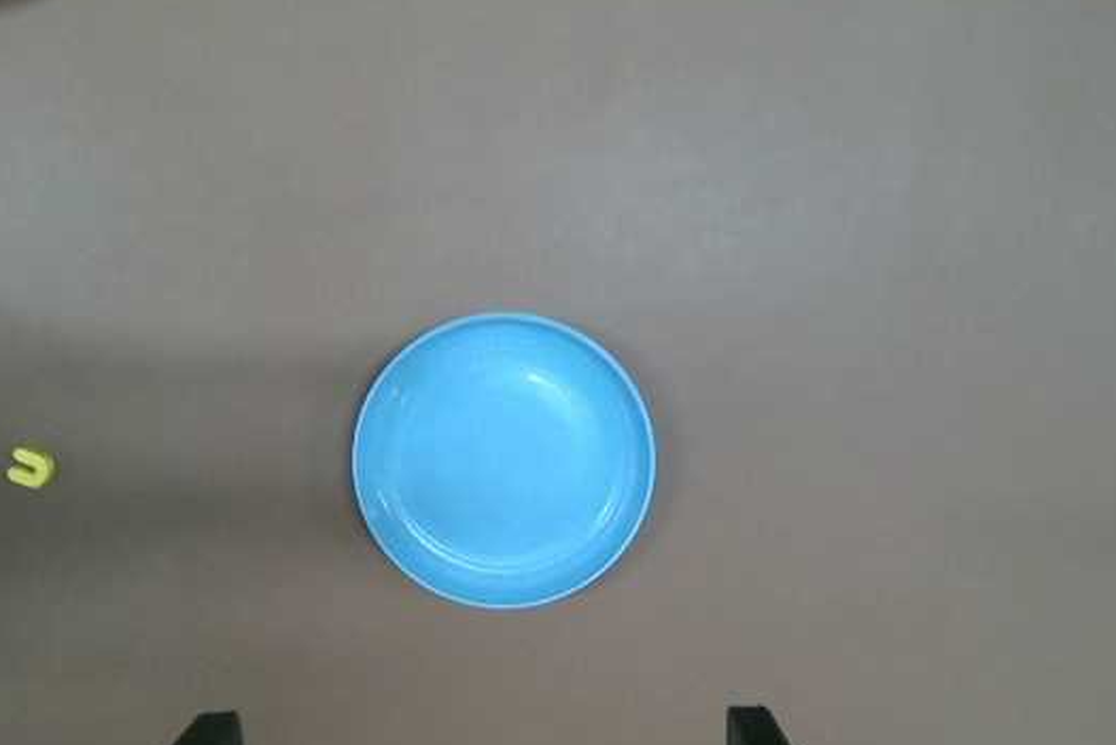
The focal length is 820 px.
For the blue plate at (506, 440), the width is 7.8 inches.
